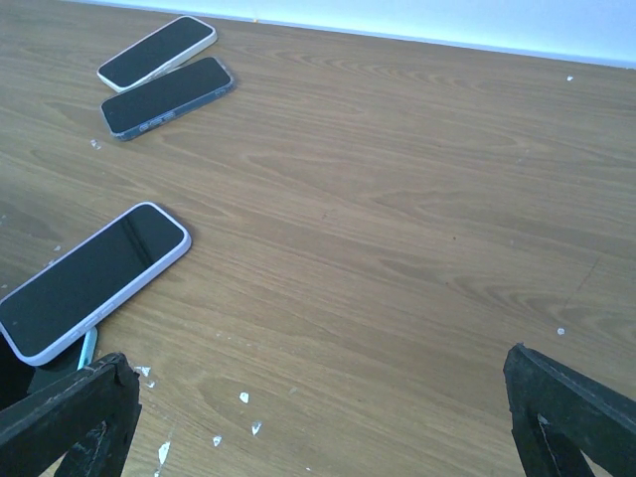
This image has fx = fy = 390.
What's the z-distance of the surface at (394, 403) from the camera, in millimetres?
256 millimetres.
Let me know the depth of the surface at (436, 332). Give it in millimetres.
277 millimetres.
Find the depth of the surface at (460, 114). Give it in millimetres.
388 millimetres.
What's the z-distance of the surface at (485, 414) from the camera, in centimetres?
24.6 centimetres.
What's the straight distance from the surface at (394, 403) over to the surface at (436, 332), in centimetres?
5.9 centimetres.
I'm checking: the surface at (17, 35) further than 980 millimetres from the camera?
No.
